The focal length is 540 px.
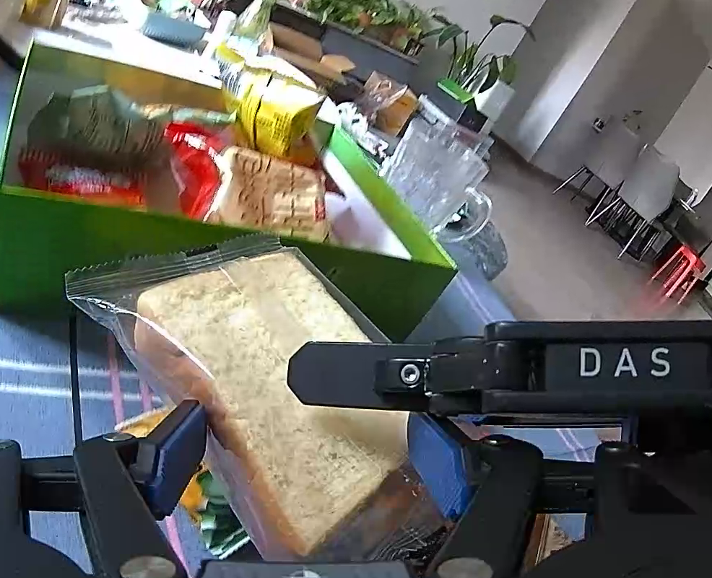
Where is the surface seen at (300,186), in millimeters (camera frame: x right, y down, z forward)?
(-33, -62, 324)

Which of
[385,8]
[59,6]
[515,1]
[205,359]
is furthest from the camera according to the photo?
[515,1]

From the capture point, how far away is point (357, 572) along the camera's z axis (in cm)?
6.1

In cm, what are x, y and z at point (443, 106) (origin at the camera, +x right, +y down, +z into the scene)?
(48.7, -99.1, 282.6)

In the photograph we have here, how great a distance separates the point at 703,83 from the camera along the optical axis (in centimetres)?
438.1

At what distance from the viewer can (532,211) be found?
11.437ft

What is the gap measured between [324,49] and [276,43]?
1.419 ft

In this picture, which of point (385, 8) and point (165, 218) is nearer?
point (165, 218)

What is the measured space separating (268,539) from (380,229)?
303mm

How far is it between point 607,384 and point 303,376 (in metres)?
0.068

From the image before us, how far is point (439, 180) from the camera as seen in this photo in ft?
1.533

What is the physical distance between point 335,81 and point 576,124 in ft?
9.258

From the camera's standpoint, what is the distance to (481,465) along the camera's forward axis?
98 mm

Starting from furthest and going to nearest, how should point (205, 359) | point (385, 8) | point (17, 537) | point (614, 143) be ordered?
point (614, 143) > point (385, 8) > point (205, 359) > point (17, 537)

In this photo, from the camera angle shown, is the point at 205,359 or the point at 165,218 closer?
the point at 205,359

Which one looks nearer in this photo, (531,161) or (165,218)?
(165,218)

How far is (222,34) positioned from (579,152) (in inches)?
163.38

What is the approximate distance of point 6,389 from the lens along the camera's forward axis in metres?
0.190

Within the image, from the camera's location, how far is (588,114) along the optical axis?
425.6cm

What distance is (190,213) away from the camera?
304 millimetres

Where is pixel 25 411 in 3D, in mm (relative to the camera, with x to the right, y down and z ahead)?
(-133, 51, 187)

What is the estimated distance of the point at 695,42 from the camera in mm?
4205

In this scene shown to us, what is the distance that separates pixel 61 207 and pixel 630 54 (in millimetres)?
4935
